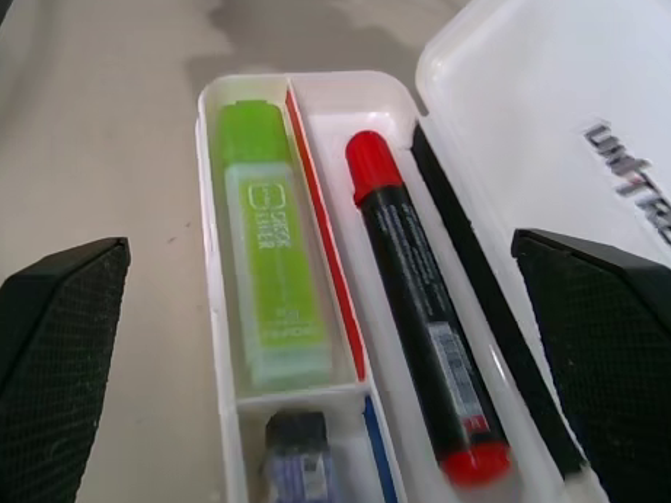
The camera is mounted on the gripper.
the red marker at <417, 300>, width
0.018 m
Let me know the depth of the red marker at <417, 300>.
0.176 m
